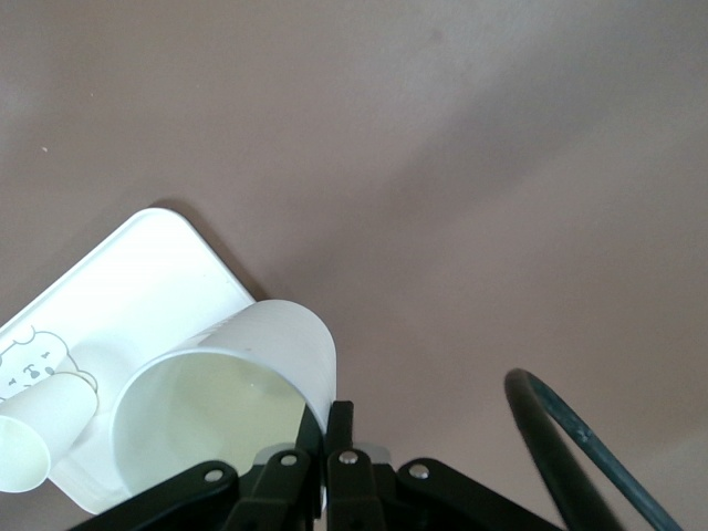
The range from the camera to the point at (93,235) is 37.7 cm.
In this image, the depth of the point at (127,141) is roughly 35.2 cm.
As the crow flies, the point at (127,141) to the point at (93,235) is 9.1 cm.
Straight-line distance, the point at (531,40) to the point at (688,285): 25.2 cm.
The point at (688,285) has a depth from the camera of 37.2 cm.
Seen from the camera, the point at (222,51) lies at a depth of 33.0 cm.
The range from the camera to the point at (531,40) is 32.1 cm.
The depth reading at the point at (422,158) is 34.9 cm.
